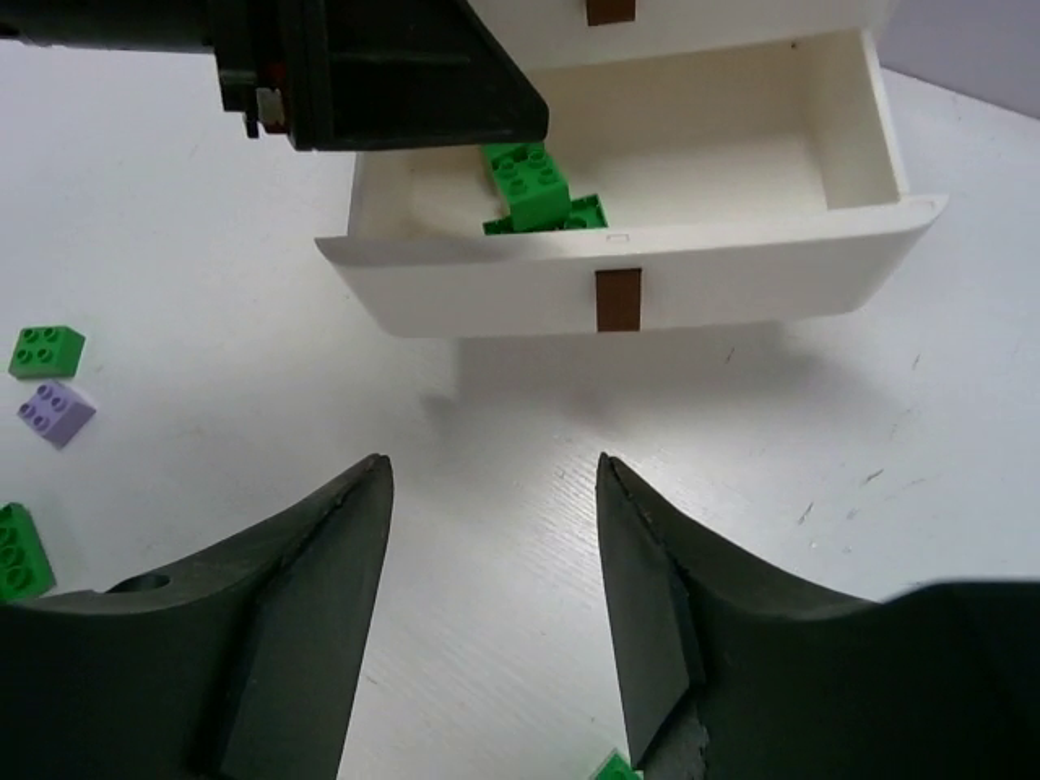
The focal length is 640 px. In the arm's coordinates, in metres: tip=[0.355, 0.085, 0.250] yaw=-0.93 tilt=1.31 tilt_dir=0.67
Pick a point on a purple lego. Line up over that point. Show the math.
Purple lego: pixel (56, 413)
Where the gripper would land: (555, 593)
Offset right in the picture ≈ -0.334 m
Offset up in the picture ≈ 0.117 m
Picture right, in the arm's axes = (cos(yaw), sin(yaw)) = (cos(-0.93), sin(-0.93)) = (0.598, -0.802)
Picture up, in the arm's axes = (-sin(yaw), cos(yaw)) = (0.802, 0.598)
Move = offset right × picture right + offset up × picture up = -0.334 × (0.598, -0.802) + 0.117 × (0.802, 0.598) = (-0.106, 0.338) m
New position = tip + move = (0.355, 0.085) + (-0.106, 0.338) = (0.249, 0.423) m
Length of the move = √((-0.106)² + 0.338²) = 0.354 m
Lined up before the move (within 0.02 m)? 0.354 ≥ 0.02, so no
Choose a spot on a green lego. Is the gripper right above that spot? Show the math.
Green lego: pixel (49, 350)
Where the gripper would land: (555, 593)
Offset right in the picture ≈ -0.352 m
Offset up in the picture ≈ 0.164 m
Picture right, in the arm's axes = (cos(yaw), sin(yaw)) = (cos(-0.93), sin(-0.93)) = (0.598, -0.802)
Picture up, in the arm's axes = (-sin(yaw), cos(yaw)) = (0.802, 0.598)
Move = offset right × picture right + offset up × picture up = -0.352 × (0.598, -0.802) + 0.164 × (0.802, 0.598) = (-0.079, 0.380) m
New position = tip + move = (0.355, 0.085) + (-0.079, 0.380) = (0.276, 0.465) m
Length of the move = √((-0.079)² + 0.380²) = 0.388 m
Lined up (within 0.02 m)? 0.388 ≥ 0.02, so no
